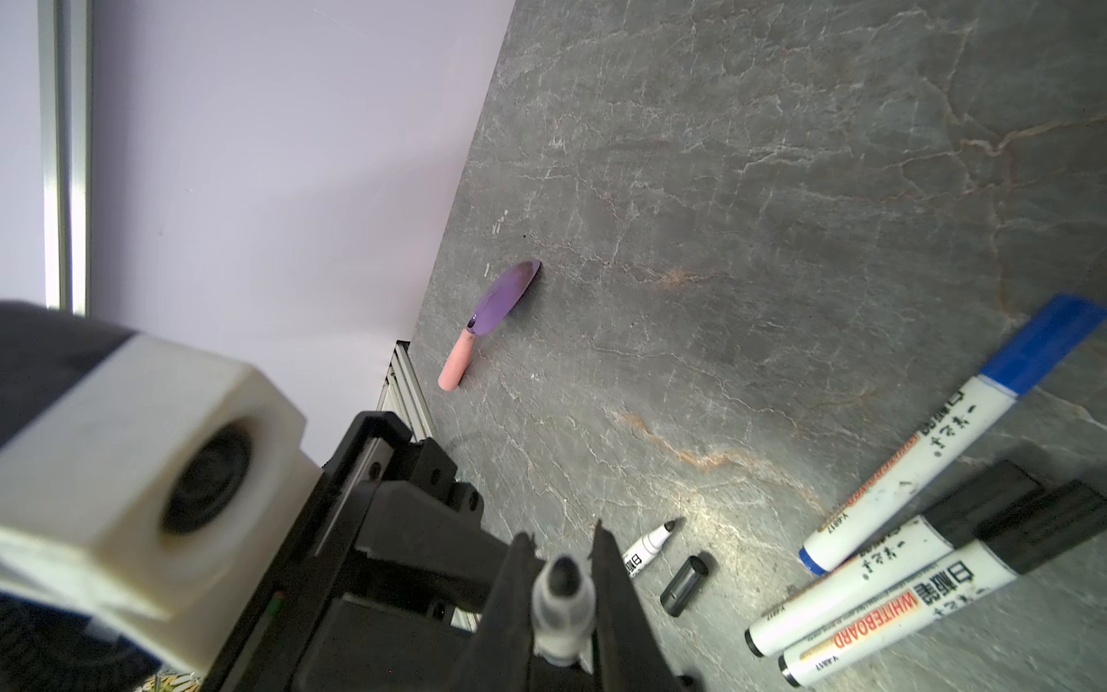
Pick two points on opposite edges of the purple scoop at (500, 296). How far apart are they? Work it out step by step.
Physical size ≈ 9.4 cm
Edge pixels: (473, 332), (529, 260)
Size in the image = √((529 - 473)² + (332 - 260)²) = 91 px
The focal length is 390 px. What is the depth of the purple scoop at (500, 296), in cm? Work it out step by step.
Depth = focal length · physical size / size in the image = 390 · 9.4 / 91 = 40.3 cm
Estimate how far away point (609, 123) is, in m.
0.335
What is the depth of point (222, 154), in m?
0.460
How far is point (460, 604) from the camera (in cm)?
11.8
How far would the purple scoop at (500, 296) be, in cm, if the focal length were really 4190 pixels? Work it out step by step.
Depth = focal length · physical size / size in the image = 4190 · 9.4 / 91 = 432.8 cm
